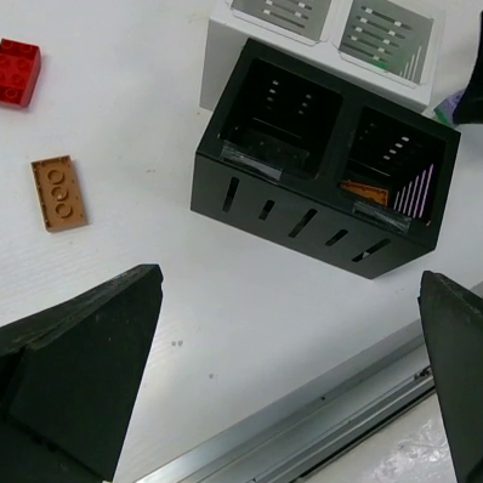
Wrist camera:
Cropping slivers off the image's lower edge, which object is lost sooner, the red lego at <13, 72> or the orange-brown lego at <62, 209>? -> the orange-brown lego
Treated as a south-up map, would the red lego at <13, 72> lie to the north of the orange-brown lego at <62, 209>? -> no
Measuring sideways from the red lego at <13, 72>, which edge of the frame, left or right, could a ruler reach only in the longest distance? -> right
